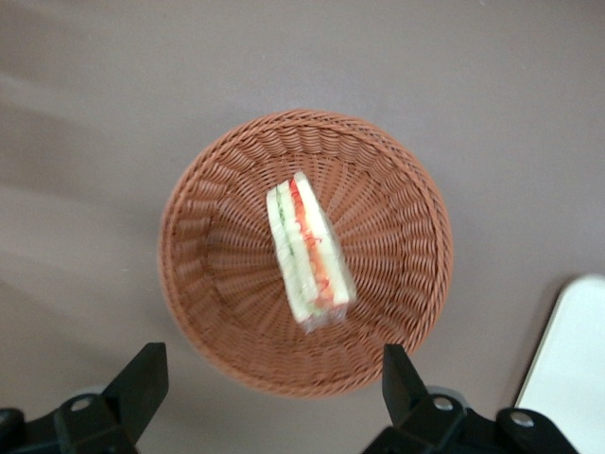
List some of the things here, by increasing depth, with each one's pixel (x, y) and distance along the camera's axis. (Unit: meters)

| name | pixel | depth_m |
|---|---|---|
| wrapped sandwich | [319, 287] | 0.295 |
| brown wicker basket | [223, 287] | 0.412 |
| white rectangular board | [564, 383] | 0.438 |

